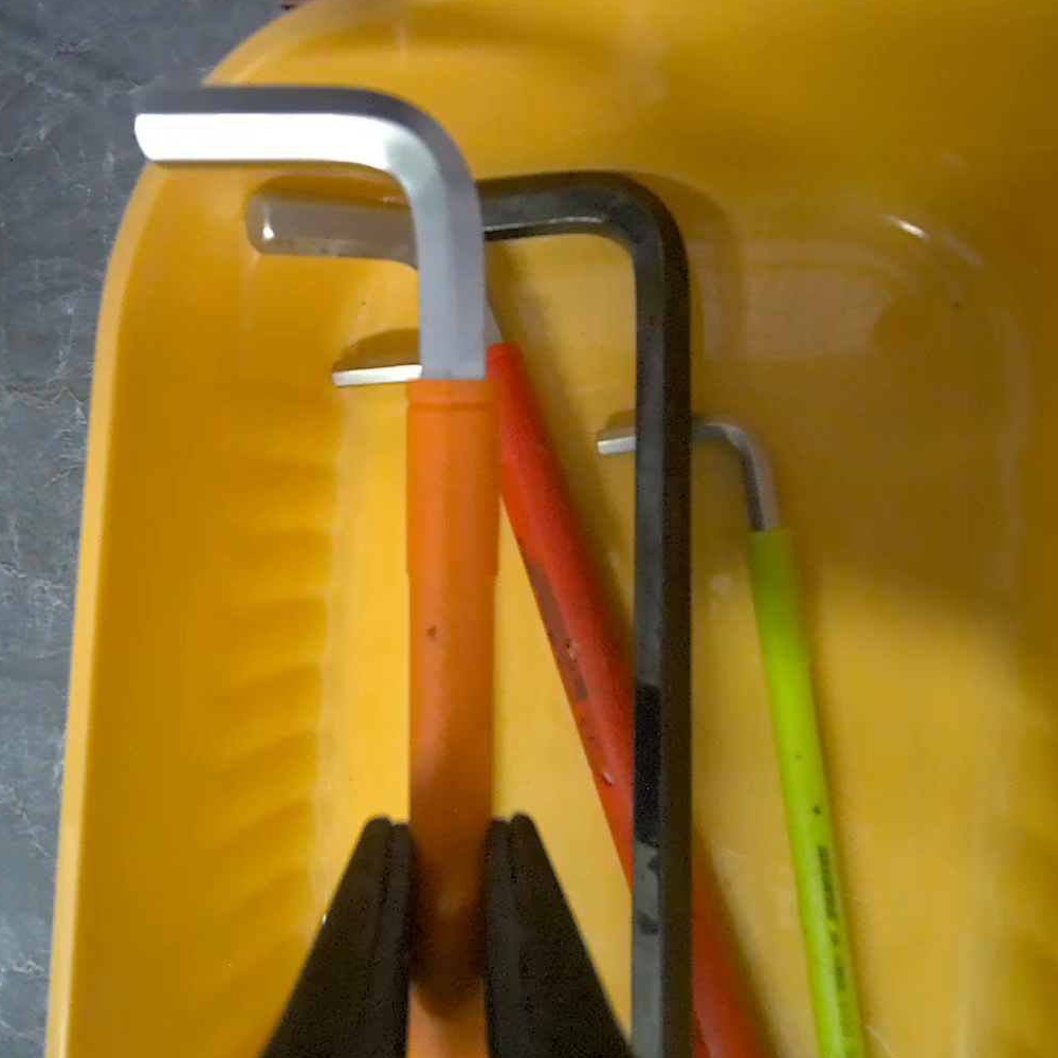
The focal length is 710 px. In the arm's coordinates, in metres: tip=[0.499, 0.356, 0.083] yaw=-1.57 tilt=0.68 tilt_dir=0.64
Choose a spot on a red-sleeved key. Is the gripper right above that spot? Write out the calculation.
Red-sleeved key: at (561, 609)
Where the gripper would land: (565, 741)
Offset right in the image: about 0.004 m
Offset up in the image: about 0.027 m
Image right, in the arm's axes = (cos(yaw), sin(yaw)) = (cos(-1.57), sin(-1.57)) = (0.001, -1.000)
Image up, in the arm's axes = (-sin(yaw), cos(yaw)) = (1.000, 0.001)
Move = offset right * image right + offset up * image up = 0.004 * (0.001, -1.000) + 0.027 * (1.000, 0.001) = (0.027, -0.004) m
Goal = tip + move = (0.499, 0.356) + (0.027, -0.004) = (0.526, 0.352) m
Length of the move = sqrt(0.027^2 + (-0.004)^2) = 0.027 m
Lined up (within 0.02 m)? 0.027 >= 0.02, so no
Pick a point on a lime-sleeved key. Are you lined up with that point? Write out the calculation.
Lime-sleeved key: at (797, 722)
Where the gripper would land: (565, 741)
Offset right in the image: about 0.044 m
Offset up in the image: about 0.010 m
Image right, in the arm's axes = (cos(yaw), sin(yaw)) = (cos(-1.57), sin(-1.57)) = (0.001, -1.000)
Image up, in the arm's axes = (-sin(yaw), cos(yaw)) = (1.000, 0.001)
Move = offset right * image right + offset up * image up = 0.044 * (0.001, -1.000) + 0.010 * (1.000, 0.001) = (0.010, -0.044) m
Goal = tip + move = (0.499, 0.356) + (0.010, -0.044) = (0.509, 0.312) m
Length of the move = sqrt(0.010^2 + (-0.044)^2) = 0.045 m
Lined up (within 0.02 m)? 0.045 >= 0.02, so no
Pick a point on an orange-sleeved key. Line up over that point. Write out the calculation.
Orange-sleeved key: at (453, 609)
Where the gripper would land: (565, 741)
Offset right in the image: about 0.010 m (measured parallel to the ground, though from here the point appears left of the landing spot)
Offset up in the image: about 0.034 m
Image right, in the arm's axes = (cos(yaw), sin(yaw)) = (cos(-1.57), sin(-1.57)) = (0.001, -1.000)
Image up, in the arm's axes = (-sin(yaw), cos(yaw)) = (1.000, 0.001)
Move = offset right * image right + offset up * image up = 0.010 * (0.001, -1.000) + 0.034 * (1.000, 0.001) = (0.034, -0.010) m
Goal = tip + move = (0.499, 0.356) + (0.034, -0.010) = (0.533, 0.346) m
Length of the move = sqrt(0.034^2 + (-0.010)^2) = 0.035 m
Lined up to begin with (within 0.02 m)? 0.035 >= 0.02, so no
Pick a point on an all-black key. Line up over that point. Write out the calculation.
All-black key: at (661, 555)
Where the gripper would land: (565, 741)
Offset right in the image: about 0.024 m
Offset up in the image: about 0.038 m
Image right, in the arm's axes = (cos(yaw), sin(yaw)) = (cos(-1.57), sin(-1.57)) = (0.001, -1.000)
Image up, in the arm's axes = (-sin(yaw), cos(yaw)) = (1.000, 0.001)
Move = offset right * image right + offset up * image up = 0.024 * (0.001, -1.000) + 0.038 * (1.000, 0.001) = (0.038, -0.024) m
Goal = tip + move = (0.499, 0.356) + (0.038, -0.024) = (0.537, 0.332) m
Length of the move = sqrt(0.038^2 + (-0.024)^2) = 0.045 m
Lined up to begin with (within 0.02 m)? 0.045 >= 0.02, so no
